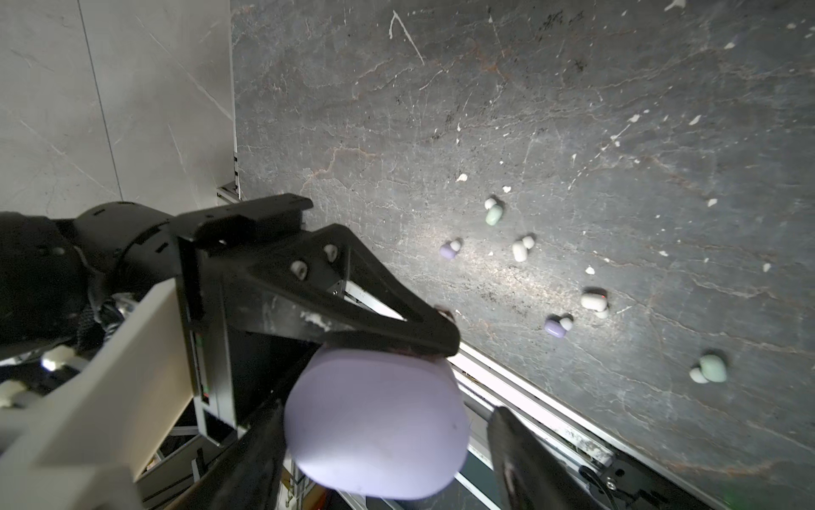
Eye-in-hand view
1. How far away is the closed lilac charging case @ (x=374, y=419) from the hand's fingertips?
About 1.1 cm.
